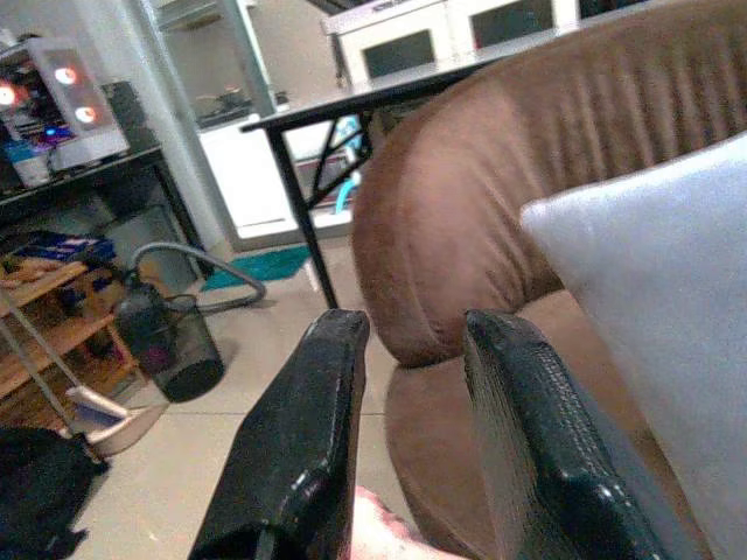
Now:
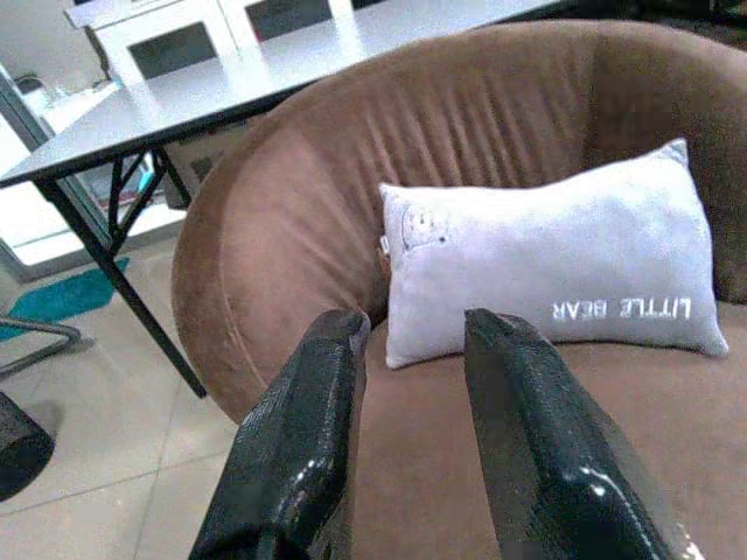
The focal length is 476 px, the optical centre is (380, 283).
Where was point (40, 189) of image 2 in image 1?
[267, 136]
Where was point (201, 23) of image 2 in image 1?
[427, 31]
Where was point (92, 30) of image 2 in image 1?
[338, 36]
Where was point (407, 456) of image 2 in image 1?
hidden
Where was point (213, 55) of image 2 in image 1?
[431, 59]
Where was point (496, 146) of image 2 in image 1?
[728, 112]
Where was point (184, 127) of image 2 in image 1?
[391, 92]
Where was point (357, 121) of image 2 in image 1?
[564, 78]
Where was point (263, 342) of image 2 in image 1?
[425, 258]
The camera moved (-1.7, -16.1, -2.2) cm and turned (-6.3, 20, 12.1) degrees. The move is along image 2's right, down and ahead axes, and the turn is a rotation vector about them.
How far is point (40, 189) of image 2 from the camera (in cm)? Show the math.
Same point in image 1: (267, 136)
Lens distortion: small
Corrected for the turn = (267, 136) rotated by (6.3, -20, -12.1) degrees = (13, 97)
Shift in y = 97 - 189 = -92 px
Pixels from centre = 97 - 283 = -186 px
Depth = (focal length × move down - pixels from centre × move ahead) / shift = (476 × (-16.1) - (-186) × (-2.2)) / (-92) = (-7663.6 - 409.2) / (-92) = -8072.8 / (-92) = 87.7 cm
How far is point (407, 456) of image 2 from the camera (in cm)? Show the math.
Same point in image 1: hidden, so can't triangulate
Depth ≈ 56.8 cm
